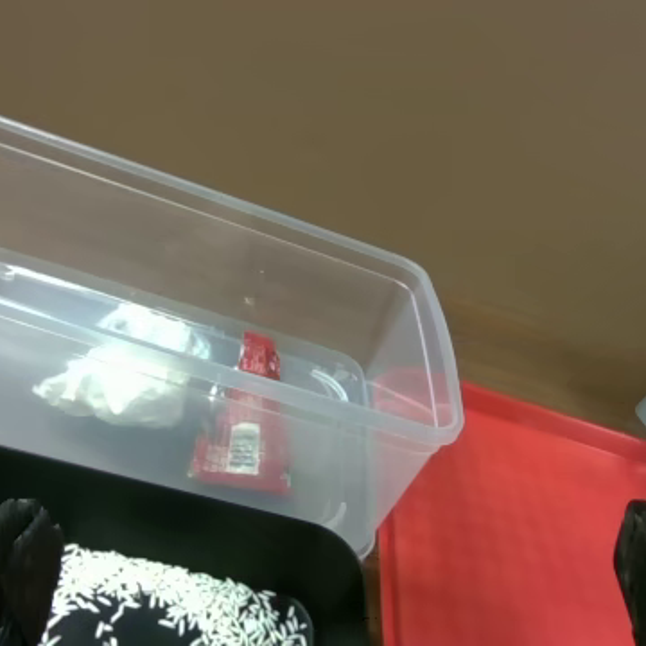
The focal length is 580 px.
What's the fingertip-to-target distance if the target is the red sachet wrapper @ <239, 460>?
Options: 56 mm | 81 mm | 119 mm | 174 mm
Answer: 174 mm
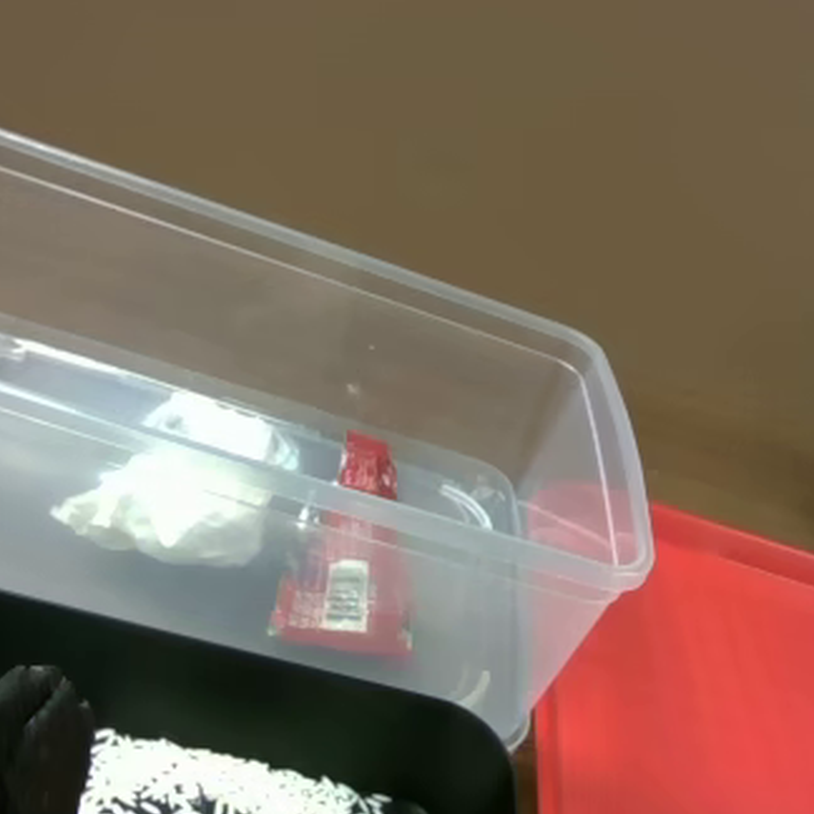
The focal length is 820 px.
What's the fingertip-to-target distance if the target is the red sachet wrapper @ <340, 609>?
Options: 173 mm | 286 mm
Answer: 173 mm
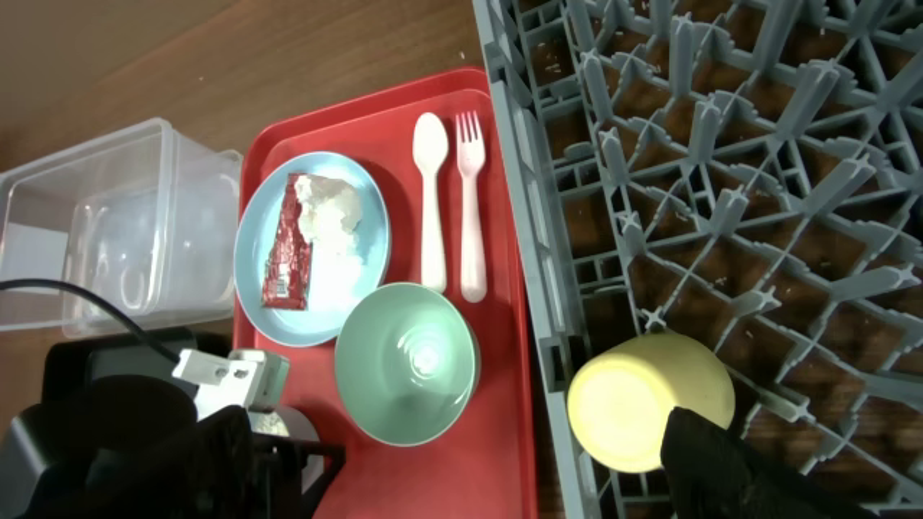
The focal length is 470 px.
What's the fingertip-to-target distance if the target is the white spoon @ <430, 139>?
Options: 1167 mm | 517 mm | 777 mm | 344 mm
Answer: 344 mm
